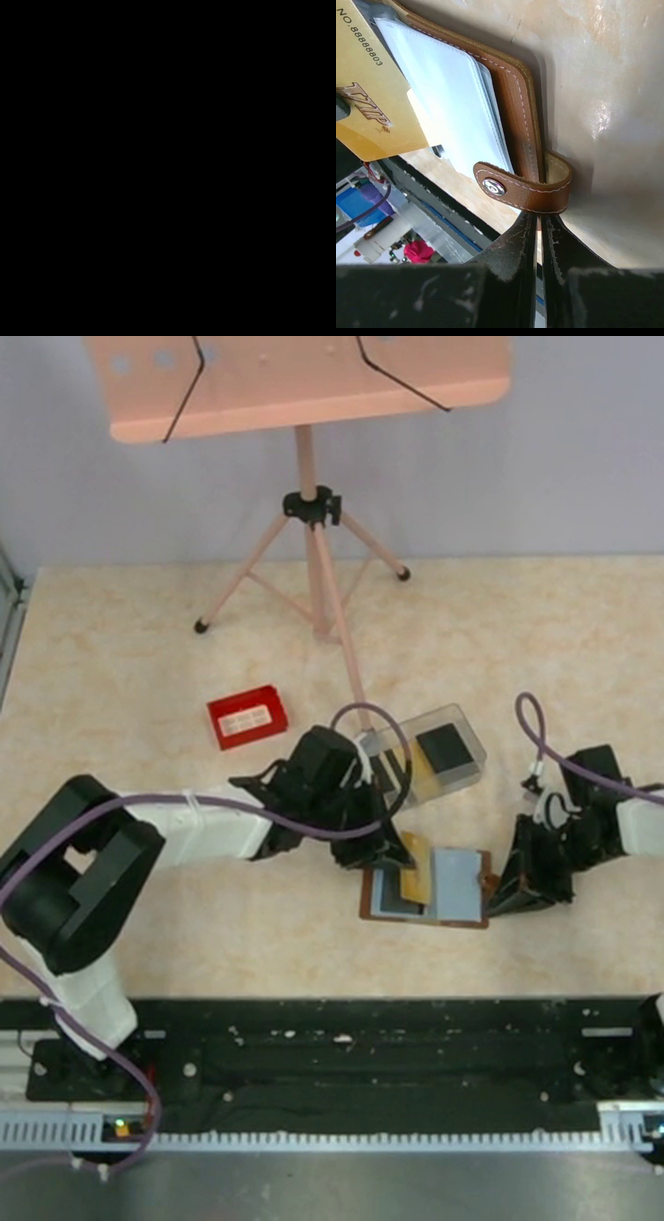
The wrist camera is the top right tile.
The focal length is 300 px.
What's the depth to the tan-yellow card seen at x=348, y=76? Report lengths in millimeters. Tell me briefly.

145mm.

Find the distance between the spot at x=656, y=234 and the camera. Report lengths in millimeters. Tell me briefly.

Around 96mm.

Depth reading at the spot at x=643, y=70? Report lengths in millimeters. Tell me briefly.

About 62mm from the camera.

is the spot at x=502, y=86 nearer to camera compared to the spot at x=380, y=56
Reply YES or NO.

YES.

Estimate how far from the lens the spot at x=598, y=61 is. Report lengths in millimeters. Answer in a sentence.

The spot at x=598, y=61 sits about 71mm away.

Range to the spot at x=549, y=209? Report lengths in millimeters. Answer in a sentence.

That's 110mm.

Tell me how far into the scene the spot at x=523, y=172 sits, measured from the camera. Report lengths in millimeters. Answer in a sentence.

I'd estimate 122mm.

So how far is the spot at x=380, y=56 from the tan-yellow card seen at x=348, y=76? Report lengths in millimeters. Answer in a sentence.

My estimate is 21mm.

